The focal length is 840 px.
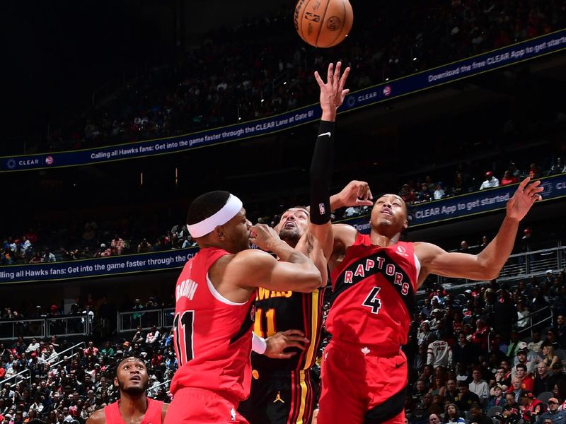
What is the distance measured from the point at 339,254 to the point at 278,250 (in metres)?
1.37

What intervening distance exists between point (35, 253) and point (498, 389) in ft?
74.4

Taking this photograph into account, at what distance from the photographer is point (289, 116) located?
28000 mm

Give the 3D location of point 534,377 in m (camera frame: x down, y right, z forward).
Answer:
(2.55, 3.88, 13.04)

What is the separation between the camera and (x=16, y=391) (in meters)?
22.7

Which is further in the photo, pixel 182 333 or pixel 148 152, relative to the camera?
pixel 148 152

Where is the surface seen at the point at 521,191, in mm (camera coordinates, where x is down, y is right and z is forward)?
(-140, 1658, 5879)

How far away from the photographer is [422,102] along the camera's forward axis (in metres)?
27.6

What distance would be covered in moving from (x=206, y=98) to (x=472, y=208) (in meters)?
13.9

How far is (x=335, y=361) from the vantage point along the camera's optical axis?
5.45 meters

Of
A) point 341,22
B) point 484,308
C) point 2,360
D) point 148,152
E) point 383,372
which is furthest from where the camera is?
point 148,152

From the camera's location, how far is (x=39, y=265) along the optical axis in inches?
1228

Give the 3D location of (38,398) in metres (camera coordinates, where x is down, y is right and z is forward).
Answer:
(4.84, -6.35, 21.92)

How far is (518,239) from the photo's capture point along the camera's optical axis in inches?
847

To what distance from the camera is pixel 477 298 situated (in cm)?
1688

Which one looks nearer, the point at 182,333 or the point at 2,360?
the point at 182,333

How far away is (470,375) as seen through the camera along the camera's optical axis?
14711 millimetres

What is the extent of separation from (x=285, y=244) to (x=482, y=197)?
17634 millimetres

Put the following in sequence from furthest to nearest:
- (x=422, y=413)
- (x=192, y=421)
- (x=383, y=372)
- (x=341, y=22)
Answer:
(x=422, y=413) > (x=341, y=22) > (x=383, y=372) > (x=192, y=421)

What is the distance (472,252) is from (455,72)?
19.9 feet

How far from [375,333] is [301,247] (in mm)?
735

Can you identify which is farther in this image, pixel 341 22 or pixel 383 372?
pixel 341 22

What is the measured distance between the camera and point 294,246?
6.07 meters
